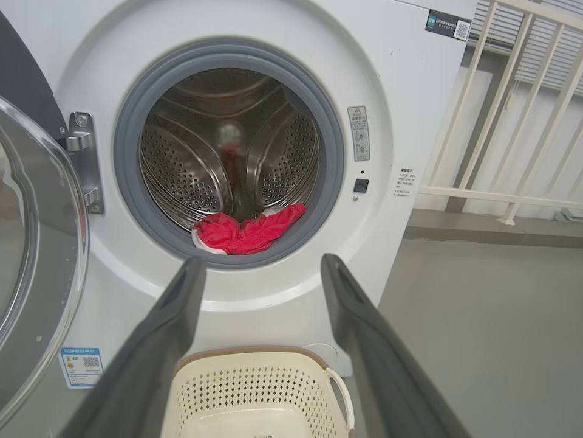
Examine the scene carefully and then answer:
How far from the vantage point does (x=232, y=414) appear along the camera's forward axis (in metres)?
0.572

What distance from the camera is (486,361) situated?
32.94 inches

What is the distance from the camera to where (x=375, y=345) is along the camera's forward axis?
0.071 m

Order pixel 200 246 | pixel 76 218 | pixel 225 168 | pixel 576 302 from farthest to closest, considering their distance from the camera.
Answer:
pixel 576 302 > pixel 225 168 > pixel 200 246 > pixel 76 218

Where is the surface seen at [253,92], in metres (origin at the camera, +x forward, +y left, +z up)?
(0.729, 0.093, 0.306)

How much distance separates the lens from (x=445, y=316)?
1000 mm

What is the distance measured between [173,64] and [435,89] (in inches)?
14.36

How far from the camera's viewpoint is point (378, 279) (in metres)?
0.569

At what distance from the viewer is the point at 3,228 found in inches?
10.03

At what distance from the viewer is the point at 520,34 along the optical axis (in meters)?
1.372

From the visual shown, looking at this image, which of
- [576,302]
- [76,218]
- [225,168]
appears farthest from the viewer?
[576,302]

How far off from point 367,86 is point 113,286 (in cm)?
49.6

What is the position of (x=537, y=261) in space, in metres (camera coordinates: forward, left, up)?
(1.535, -1.249, -0.215)

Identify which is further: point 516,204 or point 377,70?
point 516,204

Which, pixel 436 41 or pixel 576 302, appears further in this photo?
pixel 576 302

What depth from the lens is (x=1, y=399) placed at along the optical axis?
224 mm

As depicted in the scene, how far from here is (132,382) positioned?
0.190 ft

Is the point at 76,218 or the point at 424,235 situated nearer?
the point at 76,218

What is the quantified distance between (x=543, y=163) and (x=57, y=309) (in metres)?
2.235

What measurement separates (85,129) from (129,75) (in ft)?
0.303

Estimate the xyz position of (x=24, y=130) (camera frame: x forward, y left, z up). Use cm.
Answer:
(21.5, 20.9, 7.0)

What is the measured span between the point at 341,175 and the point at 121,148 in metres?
0.328

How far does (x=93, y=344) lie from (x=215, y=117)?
567 millimetres
